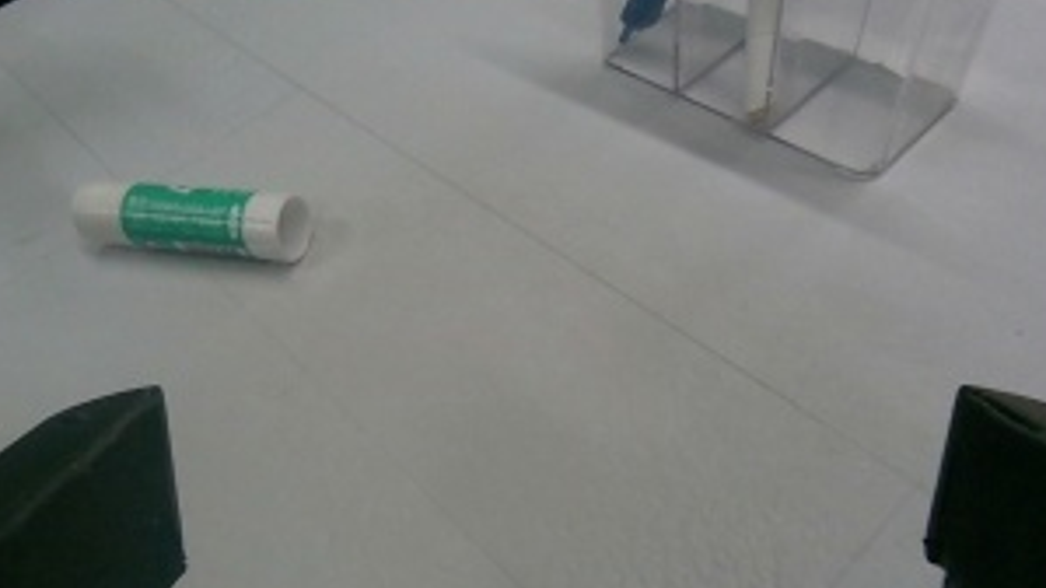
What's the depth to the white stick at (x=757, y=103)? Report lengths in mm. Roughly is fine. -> 273 mm.
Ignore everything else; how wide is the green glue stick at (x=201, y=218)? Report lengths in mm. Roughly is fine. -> 24 mm.
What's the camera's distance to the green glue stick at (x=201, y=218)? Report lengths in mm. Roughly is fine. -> 282 mm.
